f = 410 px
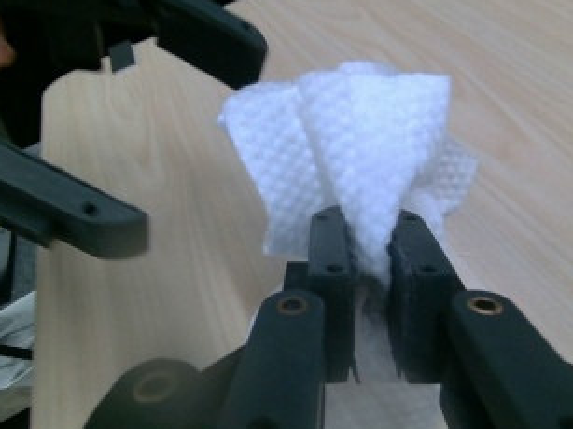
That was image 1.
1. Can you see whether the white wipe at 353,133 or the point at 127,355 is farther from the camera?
The point at 127,355.
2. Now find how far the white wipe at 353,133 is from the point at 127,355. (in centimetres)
14.7 cm.
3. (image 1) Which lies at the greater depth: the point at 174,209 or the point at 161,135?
The point at 161,135.
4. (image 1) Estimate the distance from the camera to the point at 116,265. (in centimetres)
21.7 cm.
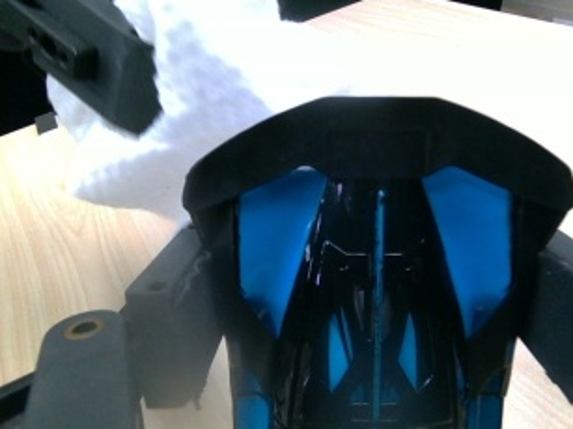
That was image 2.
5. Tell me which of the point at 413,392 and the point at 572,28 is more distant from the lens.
The point at 572,28.
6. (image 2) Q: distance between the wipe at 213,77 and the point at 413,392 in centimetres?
8.0 cm.
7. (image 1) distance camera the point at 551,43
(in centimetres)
22.8 cm.
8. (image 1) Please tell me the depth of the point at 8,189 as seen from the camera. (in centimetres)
9.6 cm.
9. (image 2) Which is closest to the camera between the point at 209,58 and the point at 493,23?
The point at 209,58.
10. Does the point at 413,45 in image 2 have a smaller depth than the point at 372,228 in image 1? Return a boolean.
False
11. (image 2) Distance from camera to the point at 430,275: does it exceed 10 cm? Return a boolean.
False
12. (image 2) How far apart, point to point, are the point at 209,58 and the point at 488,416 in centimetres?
9.6 cm.
